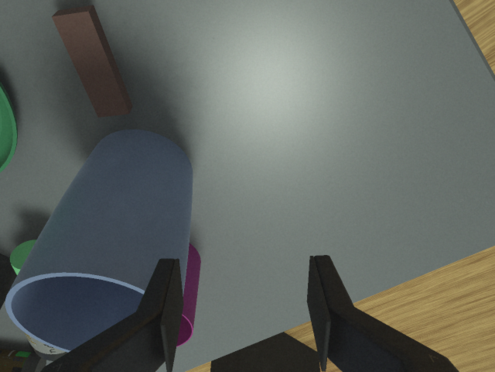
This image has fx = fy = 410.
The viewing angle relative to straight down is 43 deg.
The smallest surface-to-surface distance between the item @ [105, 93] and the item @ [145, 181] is 1.6 cm.
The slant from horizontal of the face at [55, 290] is 89 deg.
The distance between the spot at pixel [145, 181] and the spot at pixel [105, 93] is 6.1 cm.
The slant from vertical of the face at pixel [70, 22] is 90 deg.
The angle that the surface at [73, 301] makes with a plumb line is 1 deg.
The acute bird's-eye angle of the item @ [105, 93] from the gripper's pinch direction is 82 deg.
